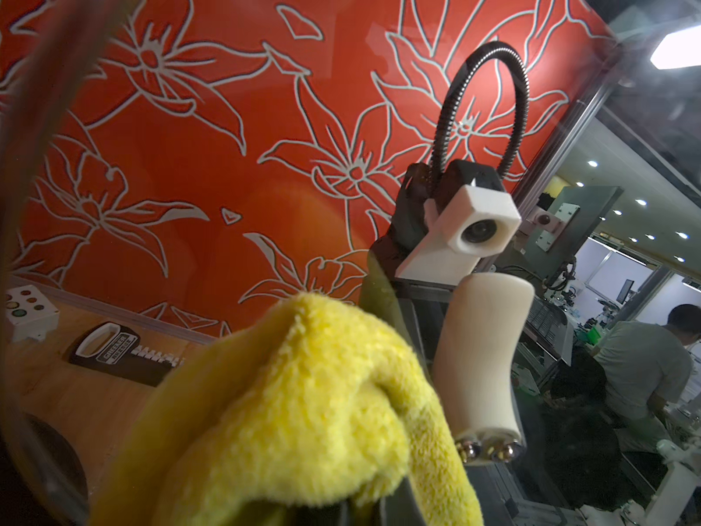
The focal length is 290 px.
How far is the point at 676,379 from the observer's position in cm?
174.3

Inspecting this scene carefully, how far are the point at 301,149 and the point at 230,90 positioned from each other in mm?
158

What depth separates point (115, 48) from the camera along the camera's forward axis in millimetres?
508

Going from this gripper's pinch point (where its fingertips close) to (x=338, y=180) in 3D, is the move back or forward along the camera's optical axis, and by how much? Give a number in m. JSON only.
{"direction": "forward", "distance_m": 0.538}

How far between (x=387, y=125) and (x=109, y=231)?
0.62 meters

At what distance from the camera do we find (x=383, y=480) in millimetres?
64

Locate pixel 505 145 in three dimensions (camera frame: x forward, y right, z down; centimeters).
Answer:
(63.7, 34.6, -24.5)

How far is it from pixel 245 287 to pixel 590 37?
0.90 meters

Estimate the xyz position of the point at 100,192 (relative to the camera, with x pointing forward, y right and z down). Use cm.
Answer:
(60.0, -49.5, -13.2)

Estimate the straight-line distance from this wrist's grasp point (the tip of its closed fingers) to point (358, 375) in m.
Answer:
0.04

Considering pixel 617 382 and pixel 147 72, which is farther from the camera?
pixel 617 382

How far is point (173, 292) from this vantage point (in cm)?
70.9

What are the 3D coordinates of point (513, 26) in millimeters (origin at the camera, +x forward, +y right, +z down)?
(541, 314, -425)

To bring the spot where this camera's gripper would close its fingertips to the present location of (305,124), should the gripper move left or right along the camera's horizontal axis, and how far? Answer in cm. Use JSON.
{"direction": "left", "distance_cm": 9.2}

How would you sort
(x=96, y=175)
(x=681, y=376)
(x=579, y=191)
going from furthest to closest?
(x=681, y=376) > (x=579, y=191) > (x=96, y=175)

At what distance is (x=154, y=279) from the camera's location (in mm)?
690

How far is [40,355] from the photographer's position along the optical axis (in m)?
0.50

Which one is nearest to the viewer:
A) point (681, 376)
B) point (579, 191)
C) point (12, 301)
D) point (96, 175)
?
point (12, 301)

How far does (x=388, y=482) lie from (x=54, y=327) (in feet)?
2.34

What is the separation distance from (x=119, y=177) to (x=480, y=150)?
2.452 ft

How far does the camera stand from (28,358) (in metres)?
0.49

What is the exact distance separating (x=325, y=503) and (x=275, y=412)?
0.070 ft

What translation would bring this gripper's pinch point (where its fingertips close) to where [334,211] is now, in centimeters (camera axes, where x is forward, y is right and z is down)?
(56.7, -3.8, -15.7)

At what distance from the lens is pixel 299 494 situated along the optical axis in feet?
0.20

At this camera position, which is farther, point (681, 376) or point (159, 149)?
point (681, 376)

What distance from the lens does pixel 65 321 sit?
561 millimetres

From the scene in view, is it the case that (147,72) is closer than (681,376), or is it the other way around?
(147,72)
